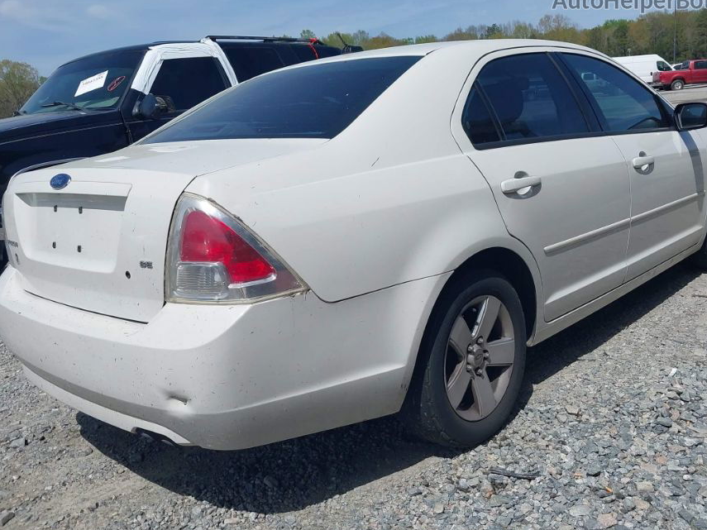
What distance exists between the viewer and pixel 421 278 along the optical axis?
2.55 m

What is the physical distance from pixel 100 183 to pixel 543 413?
2.14 m

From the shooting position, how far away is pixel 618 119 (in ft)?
12.9

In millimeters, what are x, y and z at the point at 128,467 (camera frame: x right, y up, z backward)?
(-978, -882, -3060)

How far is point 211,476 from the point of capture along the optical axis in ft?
9.60

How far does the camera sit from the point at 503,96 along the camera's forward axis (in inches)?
128

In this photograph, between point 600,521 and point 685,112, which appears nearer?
point 600,521

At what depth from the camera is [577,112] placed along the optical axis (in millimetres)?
3648

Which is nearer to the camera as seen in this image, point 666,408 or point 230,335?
point 230,335

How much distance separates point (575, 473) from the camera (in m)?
2.68

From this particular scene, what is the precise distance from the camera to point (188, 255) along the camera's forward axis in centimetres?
223

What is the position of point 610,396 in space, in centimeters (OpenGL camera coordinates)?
(121, -62, -327)

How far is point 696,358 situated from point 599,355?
48cm

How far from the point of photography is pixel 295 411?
2.35 metres

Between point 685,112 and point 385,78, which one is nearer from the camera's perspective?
point 385,78

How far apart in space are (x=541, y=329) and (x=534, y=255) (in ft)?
1.34

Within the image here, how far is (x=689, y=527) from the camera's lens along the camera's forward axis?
2.31m

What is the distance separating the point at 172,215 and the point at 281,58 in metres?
5.72

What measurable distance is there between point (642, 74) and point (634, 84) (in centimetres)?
3808

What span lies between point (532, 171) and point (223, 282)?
156cm

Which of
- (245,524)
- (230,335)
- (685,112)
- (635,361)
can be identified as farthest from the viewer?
(685,112)

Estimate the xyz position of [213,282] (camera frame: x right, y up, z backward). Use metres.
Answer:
(-0.44, -0.05, -2.21)

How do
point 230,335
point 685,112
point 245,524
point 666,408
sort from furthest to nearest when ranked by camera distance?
point 685,112 → point 666,408 → point 245,524 → point 230,335
